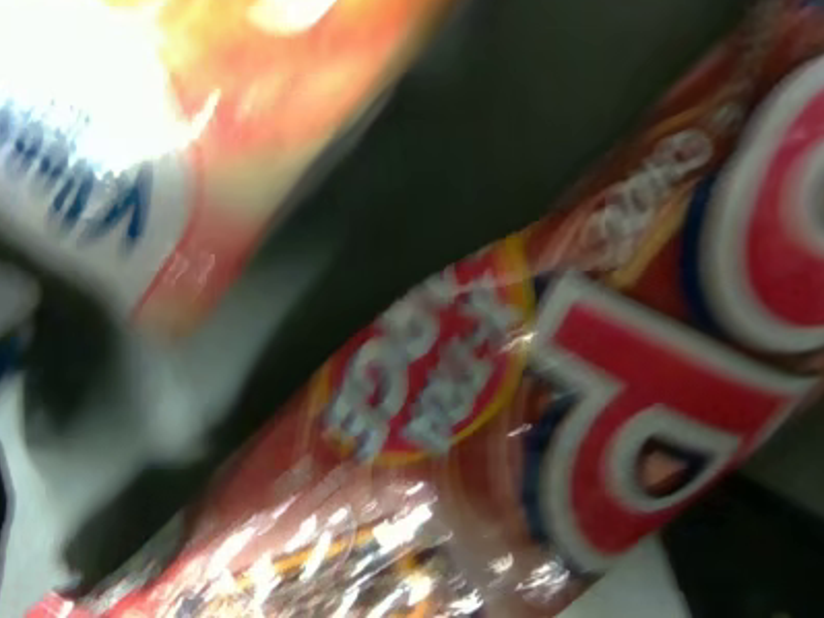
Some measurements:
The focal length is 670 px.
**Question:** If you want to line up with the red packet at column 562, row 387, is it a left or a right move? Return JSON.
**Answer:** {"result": "right"}

